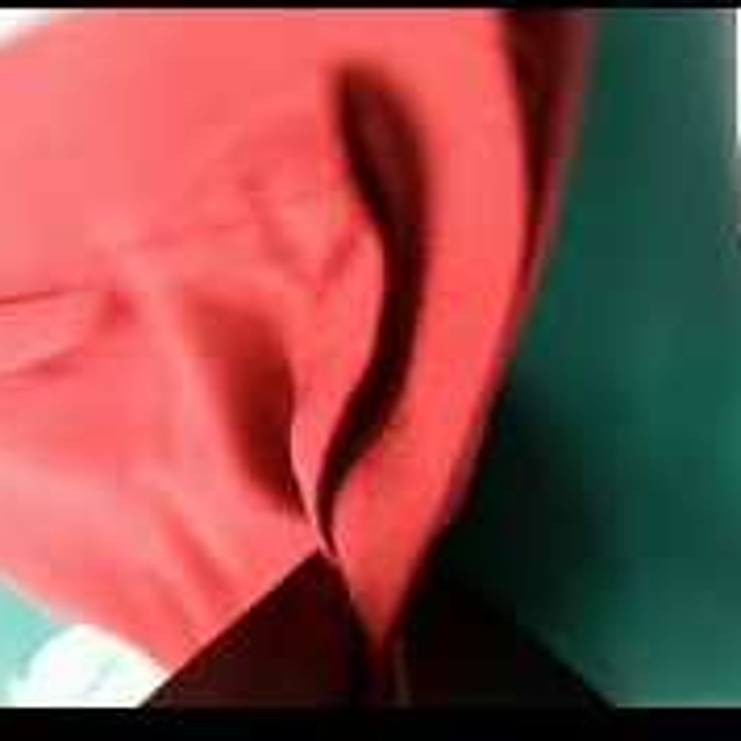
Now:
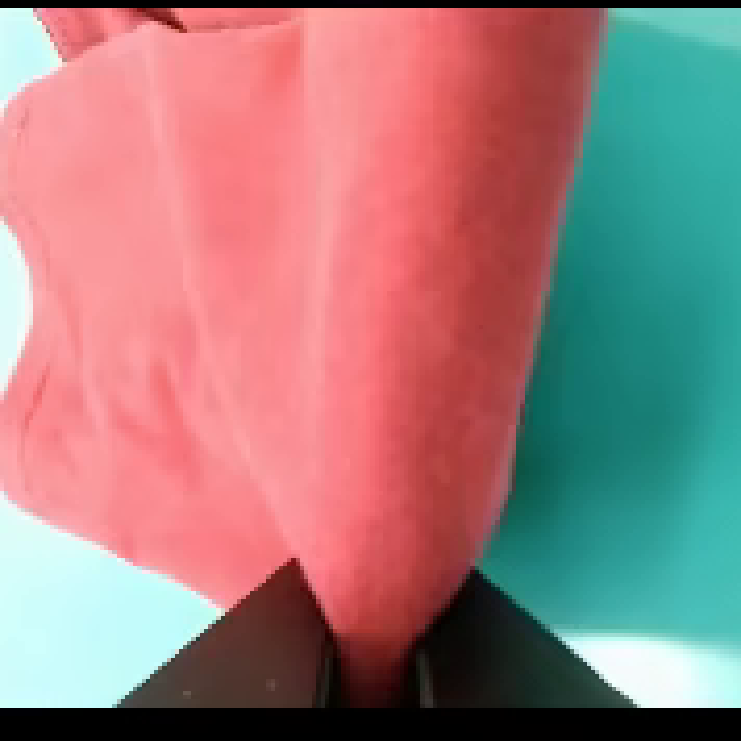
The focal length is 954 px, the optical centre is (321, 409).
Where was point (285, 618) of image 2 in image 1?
on the gripper
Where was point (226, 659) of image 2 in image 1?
on the gripper
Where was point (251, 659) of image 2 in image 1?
on the gripper
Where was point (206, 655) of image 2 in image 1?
on the gripper
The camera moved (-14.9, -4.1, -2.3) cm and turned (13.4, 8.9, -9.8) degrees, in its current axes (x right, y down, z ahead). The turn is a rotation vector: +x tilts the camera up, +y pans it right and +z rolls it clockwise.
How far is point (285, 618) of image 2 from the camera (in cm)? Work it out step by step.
Match in image 1: it moves with the camera, so can't triangulate
Estimated depth ≈ 12.7 cm
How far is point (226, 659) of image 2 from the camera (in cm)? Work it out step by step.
Match in image 1: it moves with the camera, so can't triangulate
Estimated depth ≈ 11.5 cm
